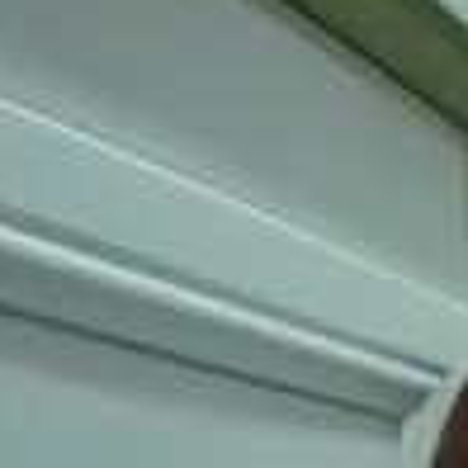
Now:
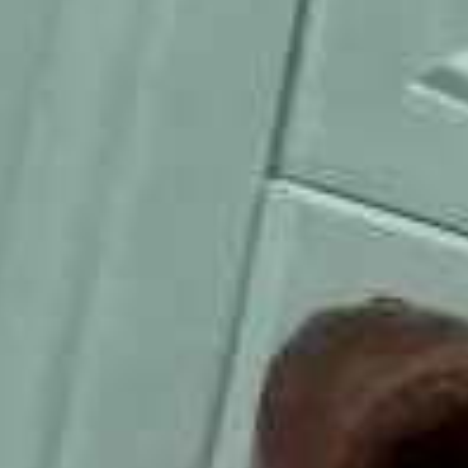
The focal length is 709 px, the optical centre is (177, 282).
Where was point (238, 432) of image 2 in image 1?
out of view
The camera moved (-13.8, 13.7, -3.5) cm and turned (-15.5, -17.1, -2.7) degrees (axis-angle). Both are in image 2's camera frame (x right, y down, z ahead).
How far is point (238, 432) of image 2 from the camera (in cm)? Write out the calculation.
Match in image 1: out of view, so can't triangulate
Depth by eye: about 15.0 cm
